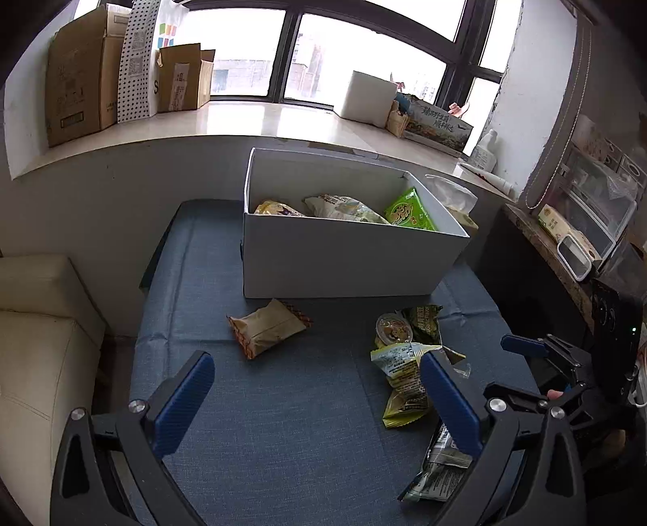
The tabletop at (282, 425) closer than the half-filled box at (348, 259)? (yes/no)
=> yes
From the camera, how far is the spot at pixel (423, 478)? Use mm. Tell me briefly.
=> That's 156 mm.
Hey, which is nearer the camera, the spot at pixel (226, 96) or the spot at pixel (340, 300)? Tell me briefly.
=> I'd say the spot at pixel (340, 300).
Checking: how far is the spot at pixel (123, 225) from my camera right now? Use mm. Tell me briefly.
=> Somewhere near 410 mm.
Can you tell how far the spot at pixel (353, 297) is from the camera? Use mm. Tell me briefly.
=> Its depth is about 335 mm.
What's the depth to the spot at pixel (195, 136)? Use mm. Tell me briefly.
=> Approximately 338 mm.
